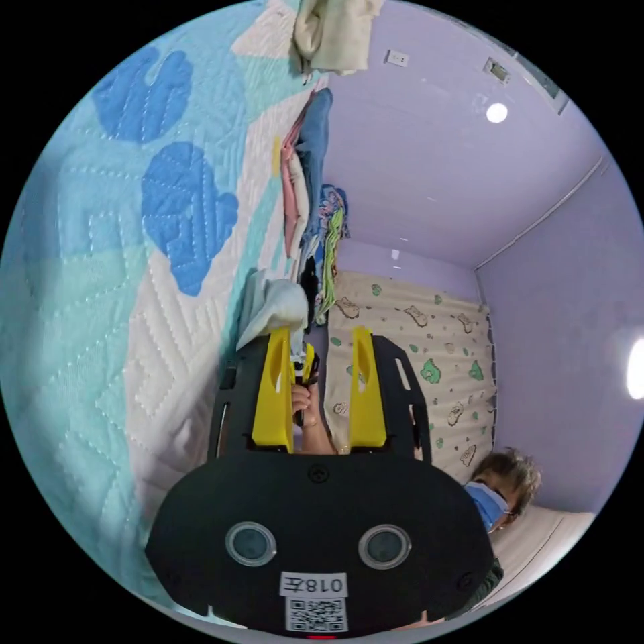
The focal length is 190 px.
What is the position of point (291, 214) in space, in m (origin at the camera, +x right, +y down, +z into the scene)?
(-0.071, -0.245, 0.363)

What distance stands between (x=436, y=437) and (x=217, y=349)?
2.020 m

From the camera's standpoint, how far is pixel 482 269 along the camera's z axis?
1.973 meters

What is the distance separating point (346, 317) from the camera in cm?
161.1

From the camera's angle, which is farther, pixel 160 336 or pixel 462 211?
pixel 462 211

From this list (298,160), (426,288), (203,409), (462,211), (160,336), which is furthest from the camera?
(426,288)

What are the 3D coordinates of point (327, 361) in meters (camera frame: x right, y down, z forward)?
(0.024, 0.267, 1.474)

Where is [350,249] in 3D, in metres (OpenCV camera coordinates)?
(0.274, -0.800, 1.844)

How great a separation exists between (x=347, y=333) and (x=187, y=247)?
1.505 metres

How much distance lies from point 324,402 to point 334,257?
111.7cm

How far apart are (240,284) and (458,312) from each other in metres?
2.284

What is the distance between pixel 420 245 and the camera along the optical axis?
1870mm

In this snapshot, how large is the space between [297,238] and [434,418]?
1857 mm

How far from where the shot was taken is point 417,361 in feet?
5.212

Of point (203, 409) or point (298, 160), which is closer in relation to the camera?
point (203, 409)

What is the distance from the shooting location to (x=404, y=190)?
1.253 metres

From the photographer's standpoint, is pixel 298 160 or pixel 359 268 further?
pixel 359 268

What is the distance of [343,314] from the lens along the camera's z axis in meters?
1.615

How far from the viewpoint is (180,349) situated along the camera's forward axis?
0.079 m

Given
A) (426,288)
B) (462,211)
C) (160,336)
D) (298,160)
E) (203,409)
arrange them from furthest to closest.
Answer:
(426,288), (462,211), (298,160), (203,409), (160,336)

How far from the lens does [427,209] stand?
1390mm

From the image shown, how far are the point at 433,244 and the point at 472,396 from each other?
5.753ft

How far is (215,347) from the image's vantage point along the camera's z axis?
12.0 cm
